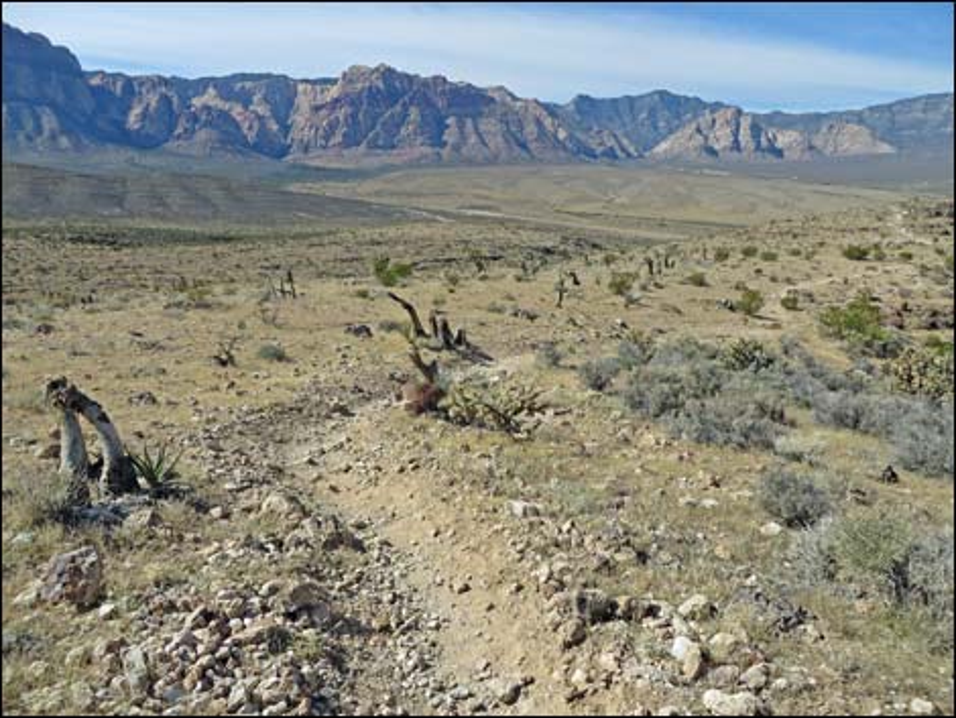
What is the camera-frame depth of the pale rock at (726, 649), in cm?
547.3
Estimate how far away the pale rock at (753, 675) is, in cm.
514.1
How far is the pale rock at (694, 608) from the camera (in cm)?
598.0
